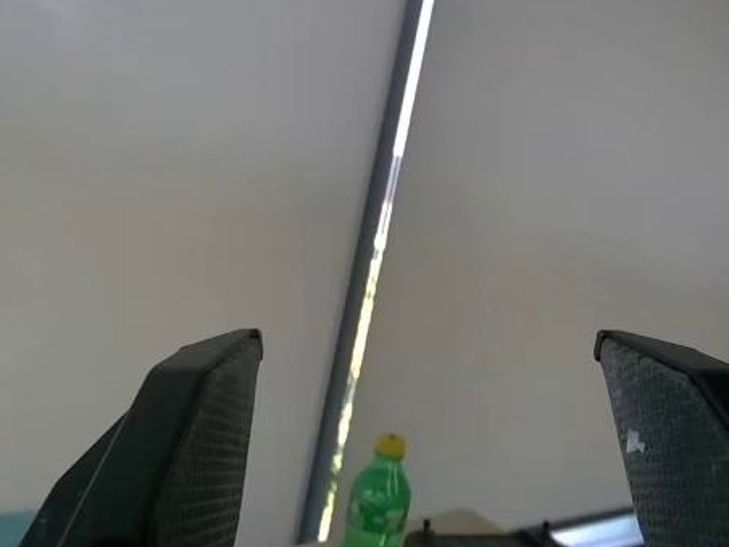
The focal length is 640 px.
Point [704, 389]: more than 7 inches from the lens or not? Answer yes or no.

No

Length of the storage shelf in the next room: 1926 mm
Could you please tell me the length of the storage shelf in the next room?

The storage shelf in the next room is 1926 mm long.

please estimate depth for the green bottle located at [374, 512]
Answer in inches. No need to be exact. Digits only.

24

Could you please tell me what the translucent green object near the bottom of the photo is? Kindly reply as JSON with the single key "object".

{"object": "bottle"}

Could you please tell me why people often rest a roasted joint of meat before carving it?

Resting lets the juices settle and thicken, so less of them run out when the meat is carved.

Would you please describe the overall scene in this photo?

The view is dominated by plain, pale surfaces, divided by a slanted dark strip with a bright, shiny edge. Two dark gripper fingers with textured inner faces reach in from the lower left and lower right. Between them, near the bottom, is a green bottle with a yellow cap.

